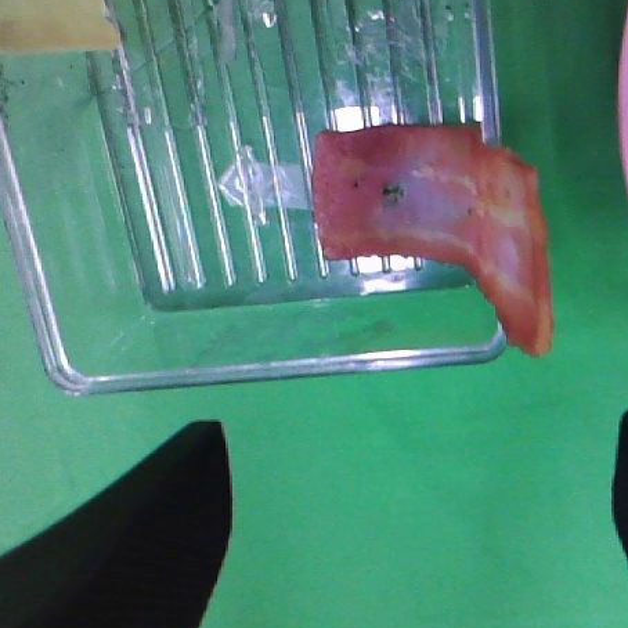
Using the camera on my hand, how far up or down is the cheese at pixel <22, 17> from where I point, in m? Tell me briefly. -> Jog 0.074 metres up.
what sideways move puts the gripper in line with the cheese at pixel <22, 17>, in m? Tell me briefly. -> Just about 0.103 metres left.
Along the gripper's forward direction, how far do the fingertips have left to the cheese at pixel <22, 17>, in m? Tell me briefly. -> 0.095 metres ahead.
